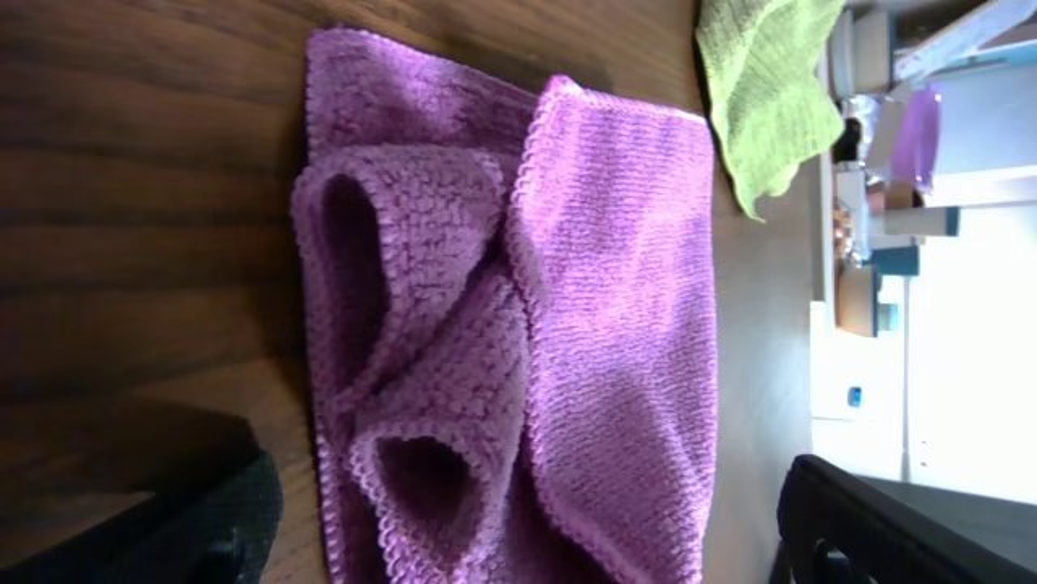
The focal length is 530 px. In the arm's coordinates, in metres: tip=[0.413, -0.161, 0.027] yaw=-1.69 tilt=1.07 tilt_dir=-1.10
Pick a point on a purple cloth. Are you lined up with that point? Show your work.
Purple cloth: at (503, 205)
Spot straight below the gripper: (363, 446)
Error right in the picture ≈ 0.013 m
Error up in the picture ≈ 0.054 m
Picture right, in the arm's axes = (cos(yaw), sin(yaw)) = (cos(-1.69), sin(-1.69)) = (-0.119, -0.993)
Picture up, in the arm's axes = (-sin(yaw), cos(yaw)) = (0.993, -0.119)
Move = error right · picture right + error up · picture up = 0.013 · (-0.119, -0.993) + 0.054 · (0.993, -0.119) = (0.052, -0.019) m
New position = tip + move = (0.413, -0.161) + (0.052, -0.019) = (0.465, -0.180) m
Length of the move = √(0.052² + (-0.019)²) = 0.055 m
Lined up (within 0.02 m)? 0.055 ≥ 0.02, so no
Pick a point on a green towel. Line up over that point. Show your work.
Green towel: at (775, 120)
Spot straight below the gripper: (363, 446)
Error right in the picture ≈ 0.346 m
Error up in the picture ≈ 0.181 m
Picture right, in the arm's axes = (cos(yaw), sin(yaw)) = (cos(-1.69), sin(-1.69)) = (-0.119, -0.993)
Picture up, in the arm's axes = (-sin(yaw), cos(yaw)) = (0.993, -0.119)
Move = error right · picture right + error up · picture up = 0.346 · (-0.119, -0.993) + 0.181 · (0.993, -0.119) = (0.139, -0.365) m
New position = tip + move = (0.413, -0.161) + (0.139, -0.365) = (0.552, -0.526) m
Length of the move = √(0.139² + (-0.365)²) = 0.391 m
Lined up before the move (within 0.02 m)? 0.391 ≥ 0.02, so no
